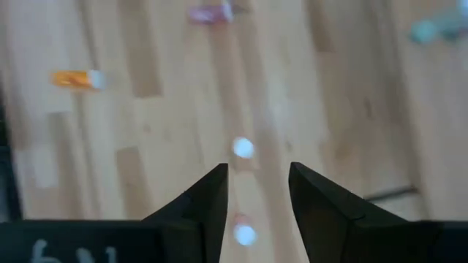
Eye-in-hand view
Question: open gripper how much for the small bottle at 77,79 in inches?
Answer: 1.1in

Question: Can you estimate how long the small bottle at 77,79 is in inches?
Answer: 3.0in

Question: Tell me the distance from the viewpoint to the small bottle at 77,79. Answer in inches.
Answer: 13.9in

